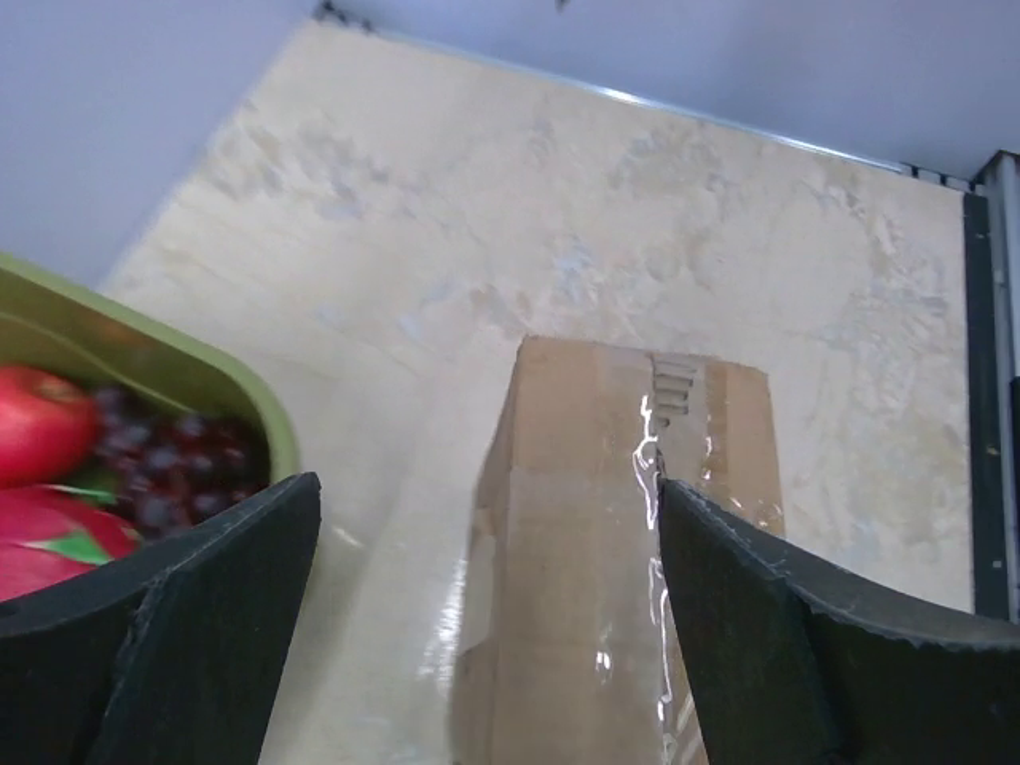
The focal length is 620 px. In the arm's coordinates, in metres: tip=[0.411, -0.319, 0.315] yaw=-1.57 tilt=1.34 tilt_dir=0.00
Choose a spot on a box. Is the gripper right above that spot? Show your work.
Box: at (568, 676)
Going straight down, the gripper lands at: (494, 562)
Error right in the image ≈ 0.024 m
Error up in the image ≈ -0.037 m
Image right, in the arm's axes = (cos(yaw), sin(yaw)) = (cos(-1.57), sin(-1.57)) = (0.001, -1.000)
Image up, in the arm's axes = (-sin(yaw), cos(yaw)) = (1.000, 0.001)
Move = error right × image right + error up × image up = 0.024 × (0.001, -1.000) + (-0.037) × (1.000, 0.001) = (-0.037, -0.024) m
Goal = tip + move = (0.411, -0.319) + (-0.037, -0.024) = (0.374, -0.343) m
Distance to move = √((-0.037)² + (-0.024)²) = 0.044 m
Lined up (within 0.02 m)? 0.044 ≥ 0.02, so no
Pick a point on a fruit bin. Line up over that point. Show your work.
Fruit bin: at (61, 327)
Going straight down, the gripper lands at: (494, 562)
Error right in the image ≈ -0.253 m
Error up in the image ≈ 0.150 m
Image right, in the arm's axes = (cos(yaw), sin(yaw)) = (cos(-1.57), sin(-1.57)) = (0.001, -1.000)
Image up, in the arm's axes = (-sin(yaw), cos(yaw)) = (1.000, 0.001)
Move = error right × image right + error up × image up = -0.253 × (0.001, -1.000) + 0.150 × (1.000, 0.001) = (0.150, 0.253) m
Goal = tip + move = (0.411, -0.319) + (0.150, 0.253) = (0.561, -0.066) m
Distance to move = √(0.150² + 0.253²) = 0.294 m
Lined up before moving (within 0.02 m)? 0.294 ≥ 0.02, so no
